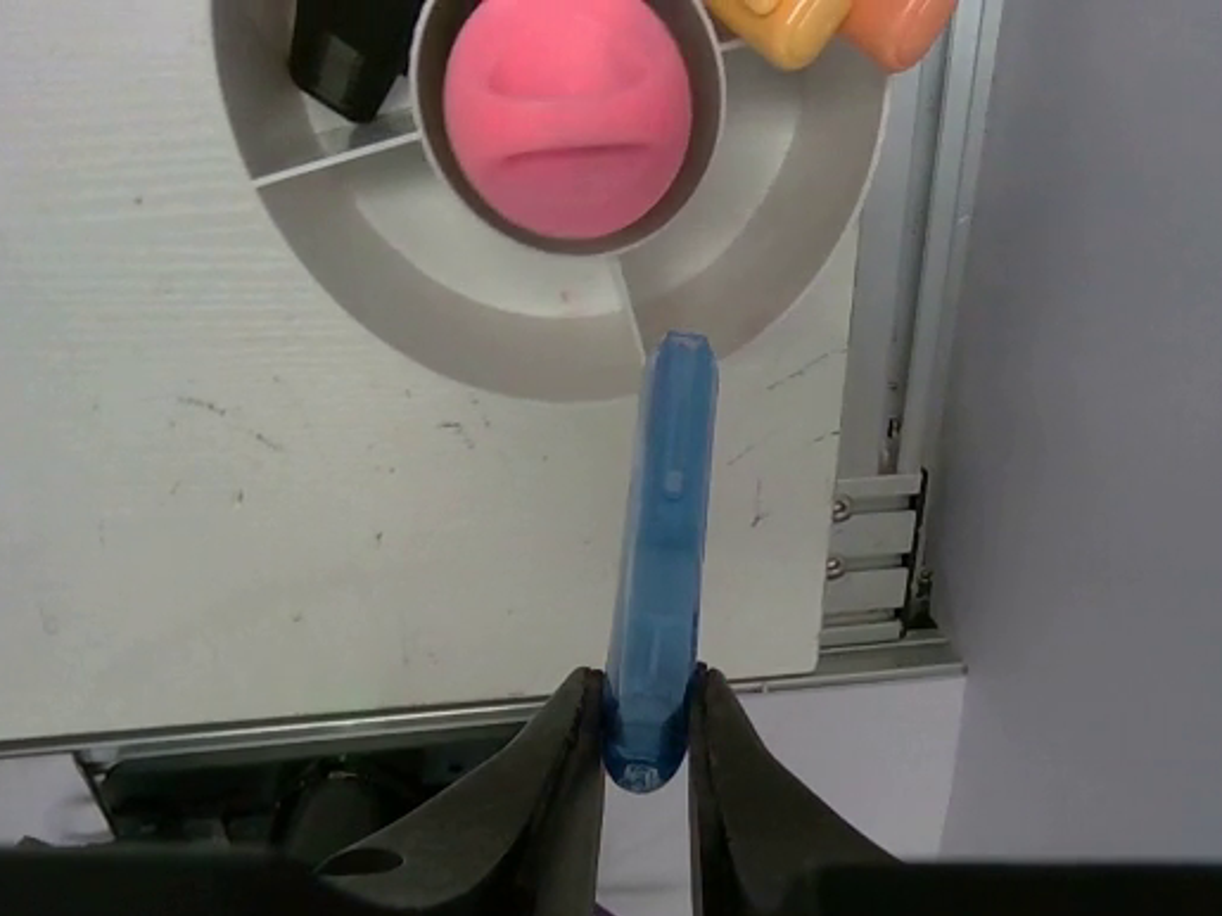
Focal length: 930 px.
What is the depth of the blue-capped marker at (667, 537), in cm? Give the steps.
True size ≈ 7.1 cm
Edge pixels: (636, 791), (693, 335)
Size in pixels = sqrt((693 - 636)^2 + (791 - 335)^2) = 460 px
Depth = focal length * true size / size in pixels = 930 * 7.1 / 460 = 14.4 cm
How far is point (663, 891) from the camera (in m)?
0.495
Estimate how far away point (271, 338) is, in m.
0.313
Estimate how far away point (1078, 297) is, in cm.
31.0
